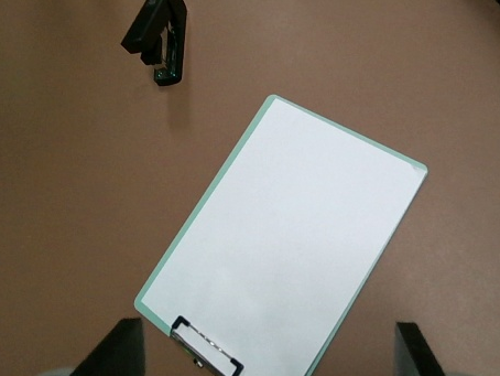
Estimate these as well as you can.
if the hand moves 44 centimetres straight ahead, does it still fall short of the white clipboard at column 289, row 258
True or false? False.
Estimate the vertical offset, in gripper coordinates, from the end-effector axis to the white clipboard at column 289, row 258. Down: 6.6 centimetres.
